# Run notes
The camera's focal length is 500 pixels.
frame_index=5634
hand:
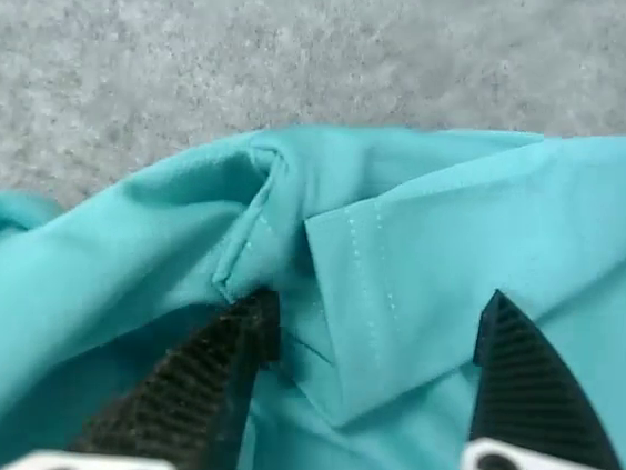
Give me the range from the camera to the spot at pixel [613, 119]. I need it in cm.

14.7

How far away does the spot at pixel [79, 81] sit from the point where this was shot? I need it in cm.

15.6

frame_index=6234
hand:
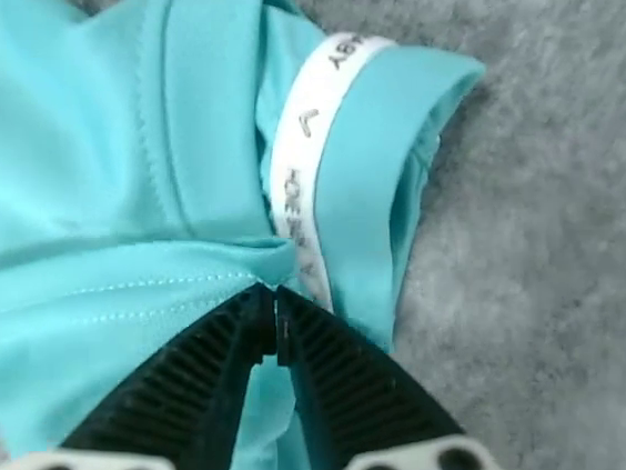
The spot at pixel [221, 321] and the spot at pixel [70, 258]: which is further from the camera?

spot at pixel [70, 258]

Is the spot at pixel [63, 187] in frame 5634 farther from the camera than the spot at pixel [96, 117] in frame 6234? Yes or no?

yes

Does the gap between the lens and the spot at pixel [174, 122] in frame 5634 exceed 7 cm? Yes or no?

yes

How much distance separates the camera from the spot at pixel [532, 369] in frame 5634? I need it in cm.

9.7

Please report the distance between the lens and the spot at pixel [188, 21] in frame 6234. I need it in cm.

12.3

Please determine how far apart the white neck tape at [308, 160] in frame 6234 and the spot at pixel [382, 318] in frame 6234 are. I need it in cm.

4.9

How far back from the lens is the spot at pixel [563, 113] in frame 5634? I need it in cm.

14.8

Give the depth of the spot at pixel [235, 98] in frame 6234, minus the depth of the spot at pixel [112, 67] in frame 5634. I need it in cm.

-3.1

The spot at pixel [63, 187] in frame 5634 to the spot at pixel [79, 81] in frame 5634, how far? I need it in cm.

3.3

